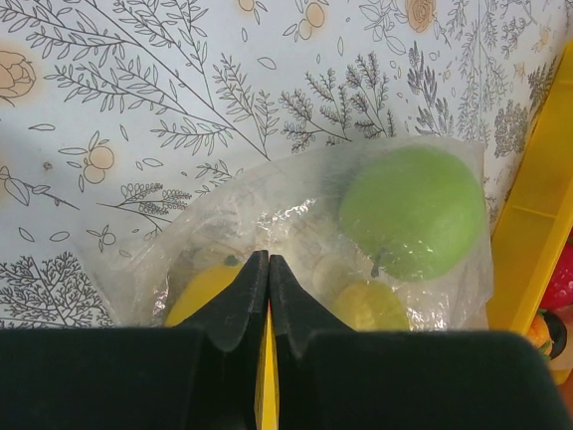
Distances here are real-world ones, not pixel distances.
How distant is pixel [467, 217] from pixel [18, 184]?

Approximately 0.209 metres.

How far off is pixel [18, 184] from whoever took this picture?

Approximately 0.145 metres.

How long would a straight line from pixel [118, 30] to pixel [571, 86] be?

Approximately 0.403 metres.

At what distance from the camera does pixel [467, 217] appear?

Approximately 0.208 metres.

